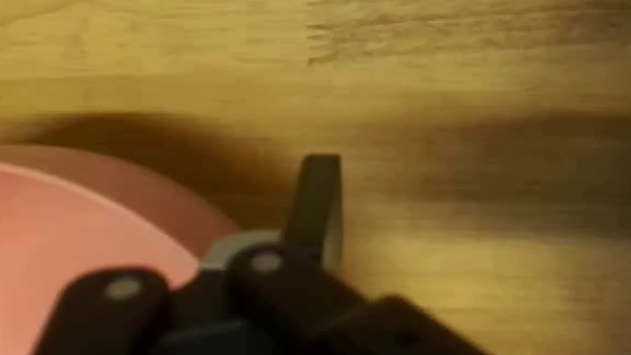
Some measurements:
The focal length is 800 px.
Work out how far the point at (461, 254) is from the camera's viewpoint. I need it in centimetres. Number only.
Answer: 24.5
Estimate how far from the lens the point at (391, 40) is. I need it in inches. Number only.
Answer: 9.0
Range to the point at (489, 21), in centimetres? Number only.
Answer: 21.9
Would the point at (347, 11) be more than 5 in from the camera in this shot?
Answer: yep
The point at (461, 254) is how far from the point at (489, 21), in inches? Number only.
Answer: 2.9
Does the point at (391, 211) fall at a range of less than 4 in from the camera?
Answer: nope
